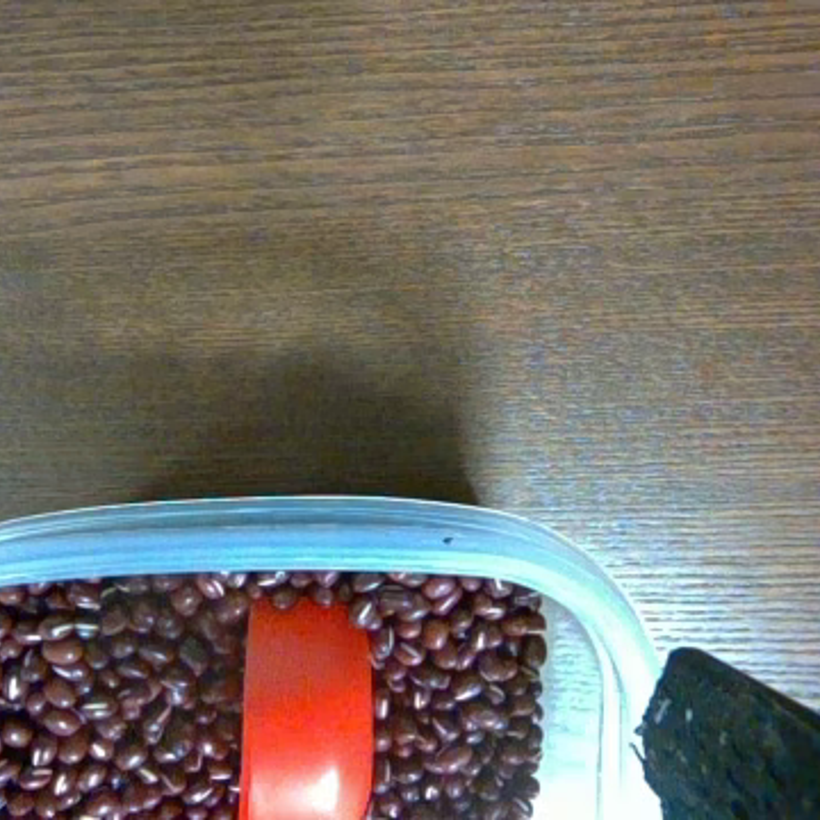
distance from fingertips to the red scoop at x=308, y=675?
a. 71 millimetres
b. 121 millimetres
a.
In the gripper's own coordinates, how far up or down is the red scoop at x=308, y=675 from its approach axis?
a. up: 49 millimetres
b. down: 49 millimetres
b.
